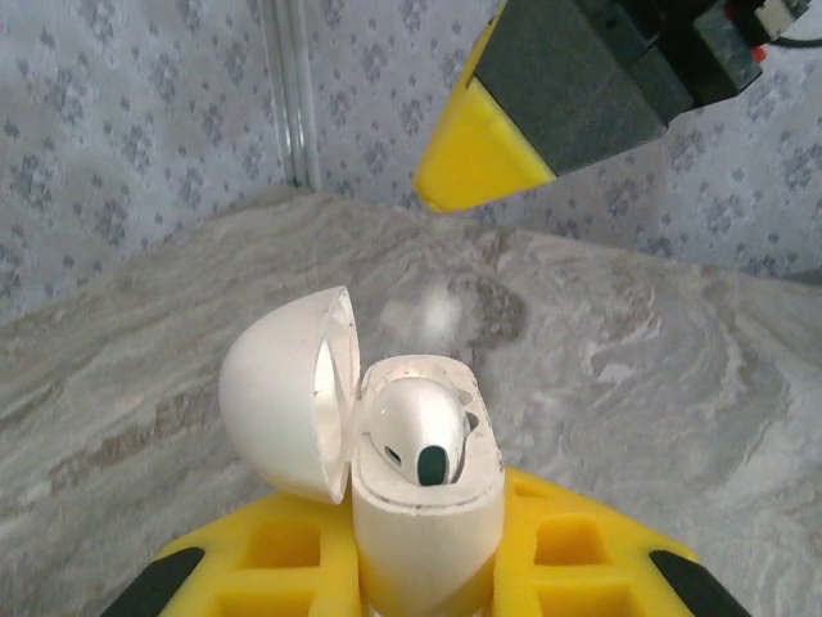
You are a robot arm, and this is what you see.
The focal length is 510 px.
between the lid and the earbud, the smaller one irl is the earbud.
The horizontal direction the earbud must move in the image to reach the lid is left.
